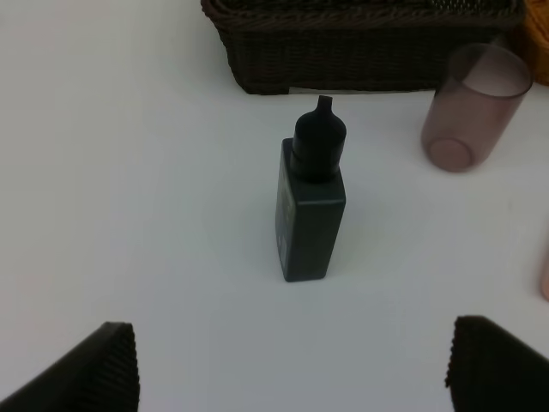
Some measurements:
Along the camera's viewing axis, the cup near <473, 106> is four hundred twenty-seven millimetres out.
Along the camera's viewing axis, the pump bottle near <310, 200> is three hundred thirty millimetres out.
Along the camera's viewing axis, the dark basket near <360, 39> is four hundred eighty-one millimetres out.
